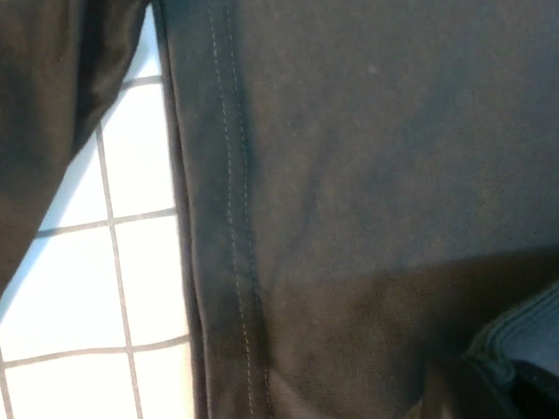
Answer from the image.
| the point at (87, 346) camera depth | 20 centimetres |
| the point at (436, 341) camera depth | 20 centimetres |
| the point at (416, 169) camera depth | 20 centimetres |
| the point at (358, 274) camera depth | 20 centimetres |
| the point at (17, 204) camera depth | 19 centimetres |
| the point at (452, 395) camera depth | 11 centimetres |
